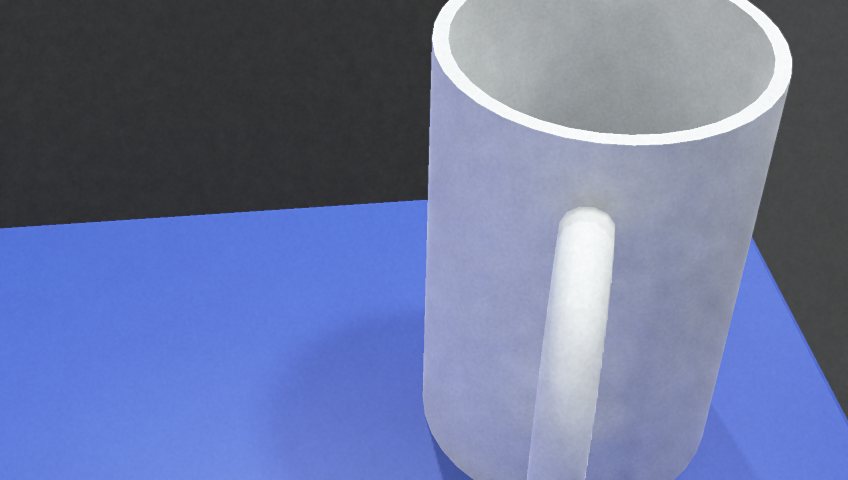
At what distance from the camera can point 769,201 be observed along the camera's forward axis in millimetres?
1544

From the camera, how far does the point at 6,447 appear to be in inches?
10.99

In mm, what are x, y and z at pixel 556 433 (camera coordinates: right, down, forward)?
(22, 31, 201)

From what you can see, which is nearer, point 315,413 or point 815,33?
point 315,413

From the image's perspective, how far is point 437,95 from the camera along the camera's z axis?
0.753ft

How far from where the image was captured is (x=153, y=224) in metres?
0.34

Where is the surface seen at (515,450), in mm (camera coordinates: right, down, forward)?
(19, 44, 260)

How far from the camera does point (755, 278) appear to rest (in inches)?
12.92

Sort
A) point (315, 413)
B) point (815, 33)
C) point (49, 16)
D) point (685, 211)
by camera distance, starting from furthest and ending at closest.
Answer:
point (815, 33) > point (49, 16) > point (315, 413) > point (685, 211)

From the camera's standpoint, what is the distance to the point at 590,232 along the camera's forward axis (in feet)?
0.68

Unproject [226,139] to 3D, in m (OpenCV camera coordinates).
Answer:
(-0.091, -0.046, 0.568)

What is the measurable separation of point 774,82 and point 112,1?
14.14 inches

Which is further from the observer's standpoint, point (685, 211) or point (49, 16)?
point (49, 16)

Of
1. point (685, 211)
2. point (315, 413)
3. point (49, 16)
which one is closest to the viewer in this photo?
point (685, 211)

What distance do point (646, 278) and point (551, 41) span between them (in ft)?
0.21

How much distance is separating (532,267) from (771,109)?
51mm

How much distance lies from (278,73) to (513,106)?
29.2cm

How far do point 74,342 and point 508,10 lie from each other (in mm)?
136

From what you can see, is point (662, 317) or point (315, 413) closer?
point (662, 317)

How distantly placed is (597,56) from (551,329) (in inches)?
3.51

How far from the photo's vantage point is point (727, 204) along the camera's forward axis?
223 mm

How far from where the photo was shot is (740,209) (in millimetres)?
228

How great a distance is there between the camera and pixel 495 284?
235mm
